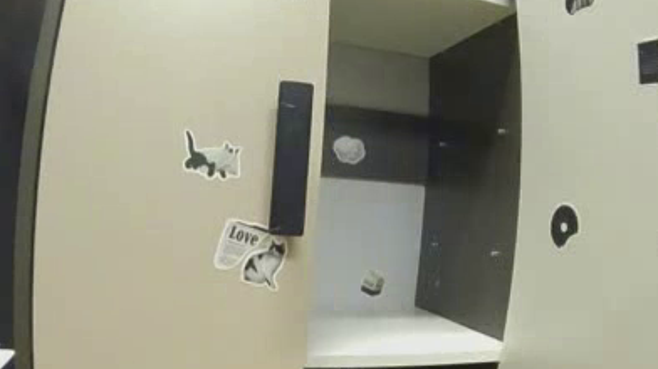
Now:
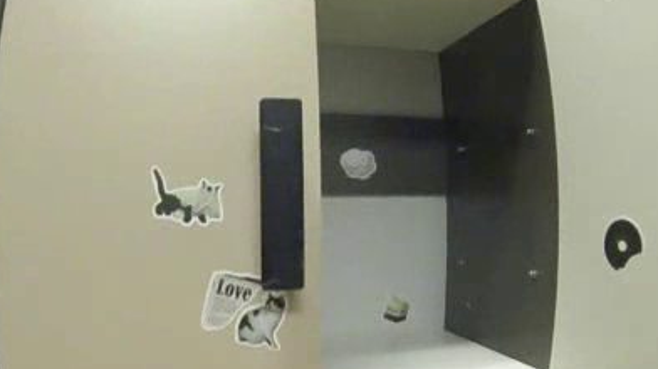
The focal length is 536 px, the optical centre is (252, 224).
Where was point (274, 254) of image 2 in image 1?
[280, 208]
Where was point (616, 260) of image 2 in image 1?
[559, 239]
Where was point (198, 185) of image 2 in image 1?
[222, 146]
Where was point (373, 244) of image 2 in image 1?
[358, 222]
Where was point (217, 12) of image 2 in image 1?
[248, 8]
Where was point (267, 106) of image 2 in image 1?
[285, 87]
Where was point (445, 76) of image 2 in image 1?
[433, 79]
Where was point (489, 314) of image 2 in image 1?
[454, 291]
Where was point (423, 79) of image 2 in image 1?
[415, 80]
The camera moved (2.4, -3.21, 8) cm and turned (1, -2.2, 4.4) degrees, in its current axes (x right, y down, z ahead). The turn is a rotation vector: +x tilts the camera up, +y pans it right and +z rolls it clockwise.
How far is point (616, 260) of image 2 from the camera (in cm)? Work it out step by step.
Match in image 1: (559, 239)
Lens distortion: too large to triangulate
Depth by eye ~ 35.3 cm
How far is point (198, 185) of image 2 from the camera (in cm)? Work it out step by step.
Match in image 1: (222, 146)
Lens distortion: too large to triangulate
Depth by eye ~ 37.4 cm
